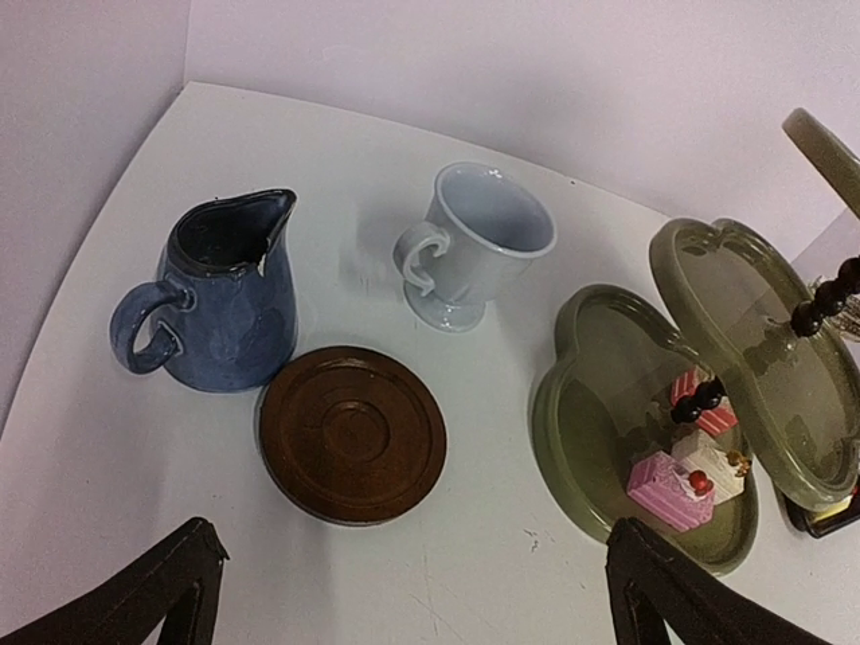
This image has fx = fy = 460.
Seen through the back of a slide of this image, which side holds the dark blue glazed mug at <219, 308>, left or right?
1) right
2) left
1)

Between the pale mug at <503, 227> and the dark blue glazed mug at <219, 308>, which would min() with key set to pixel x return, the pale mug at <503, 227> or the dark blue glazed mug at <219, 308>?
1) the pale mug
2) the dark blue glazed mug
2)

If a point cloud filter discards everything nearer than a cutoff distance, which of the dark blue glazed mug at <219, 308> or the pale mug at <503, 227> could survive while the other is cut?
1) the pale mug
2) the dark blue glazed mug
1)

Of the statements the dark blue glazed mug at <219, 308> is nearer or the pale mug at <503, 227> is nearer, regarding closeness to the lens, which one is an error?
1) the pale mug is nearer
2) the dark blue glazed mug is nearer
1)

